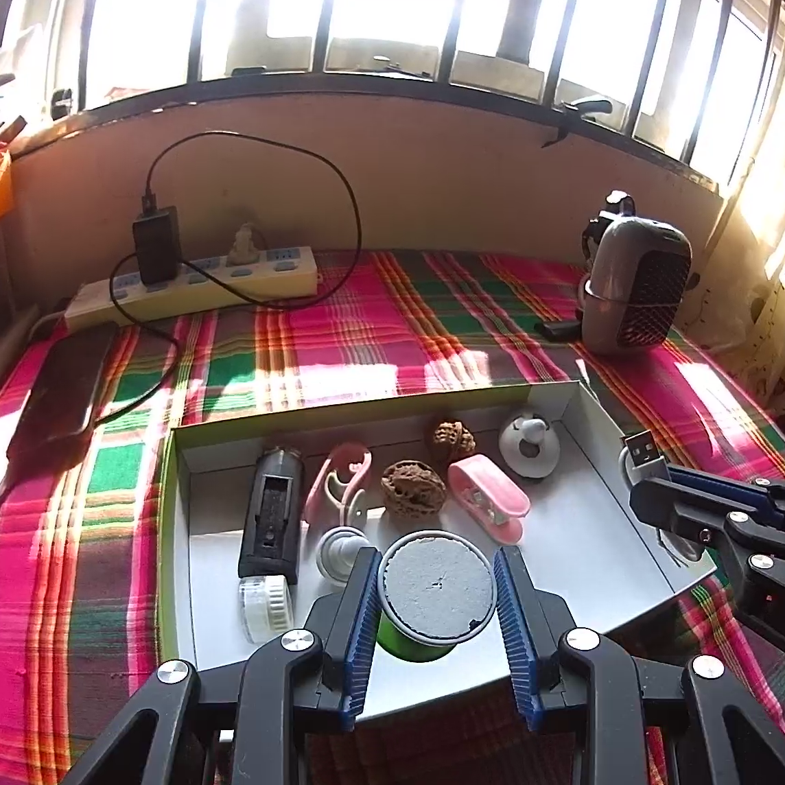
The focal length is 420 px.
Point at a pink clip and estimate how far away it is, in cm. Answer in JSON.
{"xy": [480, 488], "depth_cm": 20.2}
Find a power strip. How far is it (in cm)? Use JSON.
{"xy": [283, 271], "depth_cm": 34.2}
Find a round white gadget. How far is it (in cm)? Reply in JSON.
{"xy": [438, 593], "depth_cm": 10.9}
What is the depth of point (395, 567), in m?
0.11
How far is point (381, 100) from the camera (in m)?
0.34
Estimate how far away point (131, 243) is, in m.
0.35
